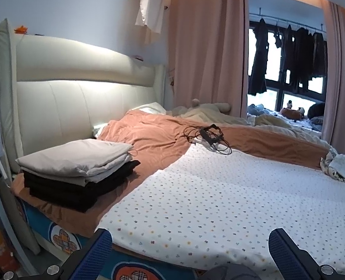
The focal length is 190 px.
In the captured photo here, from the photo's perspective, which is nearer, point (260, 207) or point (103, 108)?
point (260, 207)

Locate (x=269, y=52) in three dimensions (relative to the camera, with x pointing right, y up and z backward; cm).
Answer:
(134.2, 134.7, -224.7)

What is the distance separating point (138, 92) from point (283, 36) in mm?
2083

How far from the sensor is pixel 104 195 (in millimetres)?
485

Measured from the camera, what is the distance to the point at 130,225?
13.67 inches

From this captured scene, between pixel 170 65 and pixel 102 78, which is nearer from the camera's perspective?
pixel 102 78

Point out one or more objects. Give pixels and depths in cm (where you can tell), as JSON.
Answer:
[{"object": "rail", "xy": [291, 21]}, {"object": "orange blanket", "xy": [151, 133], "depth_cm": 102.2}, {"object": "headboard", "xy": [81, 96], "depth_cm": 93.7}]

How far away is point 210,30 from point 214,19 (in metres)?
0.141

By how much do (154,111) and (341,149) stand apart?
1944 millimetres

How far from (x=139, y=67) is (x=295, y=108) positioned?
7.472ft

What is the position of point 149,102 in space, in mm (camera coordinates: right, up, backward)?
(-228, 366, -1791)

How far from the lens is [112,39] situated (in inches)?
52.19

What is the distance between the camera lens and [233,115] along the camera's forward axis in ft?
6.113

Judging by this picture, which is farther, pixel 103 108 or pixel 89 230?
pixel 103 108

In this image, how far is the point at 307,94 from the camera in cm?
228.5

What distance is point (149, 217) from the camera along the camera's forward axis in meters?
0.347

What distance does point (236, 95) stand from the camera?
1800 mm

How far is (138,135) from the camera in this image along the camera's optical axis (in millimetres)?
987
